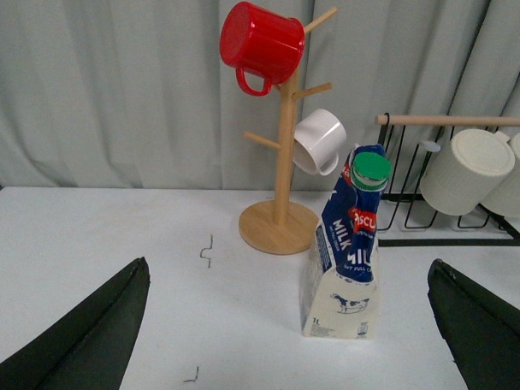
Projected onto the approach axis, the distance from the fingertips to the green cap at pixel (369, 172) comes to 15.8 cm.
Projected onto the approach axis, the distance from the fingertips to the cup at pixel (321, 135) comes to 35.3 cm.
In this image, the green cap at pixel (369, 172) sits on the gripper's right.
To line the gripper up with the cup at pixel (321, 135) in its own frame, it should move 8.5 cm right and 9.6 cm down.
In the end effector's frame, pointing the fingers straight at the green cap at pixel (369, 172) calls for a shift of 8.3 cm right and 5.1 cm down.
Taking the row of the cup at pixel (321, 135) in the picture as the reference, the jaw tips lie below it.
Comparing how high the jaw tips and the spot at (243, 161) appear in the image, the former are lower.
